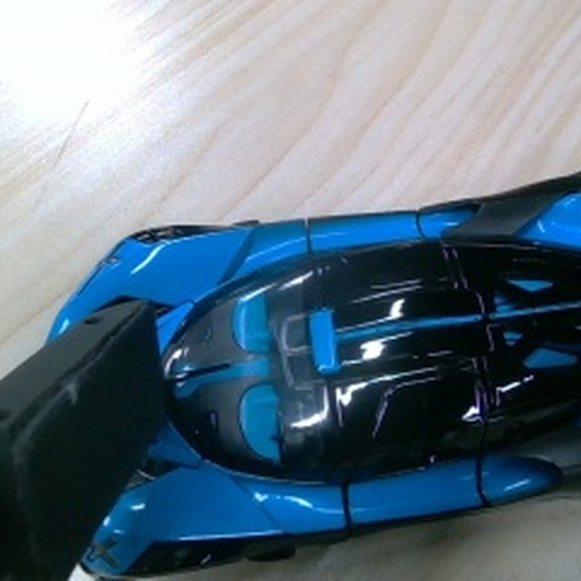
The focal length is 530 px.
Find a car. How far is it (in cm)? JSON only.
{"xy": [398, 344], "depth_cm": 9.2}
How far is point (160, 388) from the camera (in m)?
0.095
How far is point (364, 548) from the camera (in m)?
0.109
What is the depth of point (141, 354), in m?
0.083
